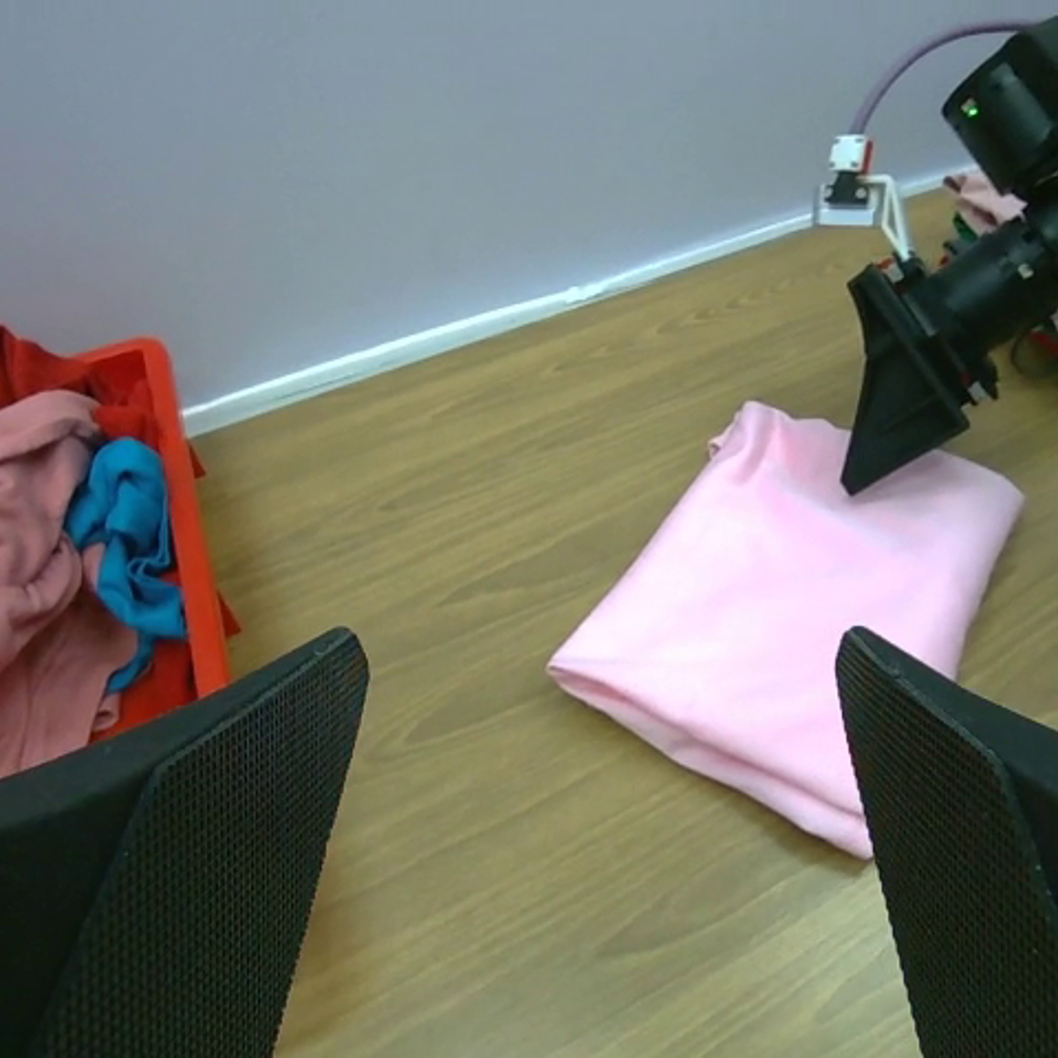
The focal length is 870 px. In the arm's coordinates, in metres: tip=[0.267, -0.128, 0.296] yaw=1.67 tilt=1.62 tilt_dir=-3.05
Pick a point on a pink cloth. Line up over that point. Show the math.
Pink cloth: pixel (706, 651)
Where the gripper would land: (643, 1044)
Offset right in the picture ≈ 0.036 m
Offset up in the picture ≈ 0.178 m
Picture right, in the arm's axes = (cos(yaw), sin(yaw)) = (cos(1.67), sin(1.67)) = (-0.099, 0.995)
Picture up, in the arm's axes = (-sin(yaw), cos(yaw)) = (-0.995, -0.099)
Move = offset right × picture right + offset up × picture up = 0.036 × (-0.099, 0.995) + 0.178 × (-0.995, -0.099) = (-0.181, 0.018) m
New position = tip + move = (0.267, -0.128) + (-0.181, 0.018) = (0.086, -0.110) m
Length of the move = √((-0.181)² + 0.018²) = 0.182 m
Lined up to begin with (within 0.02 m)? 0.182 ≥ 0.02, so no
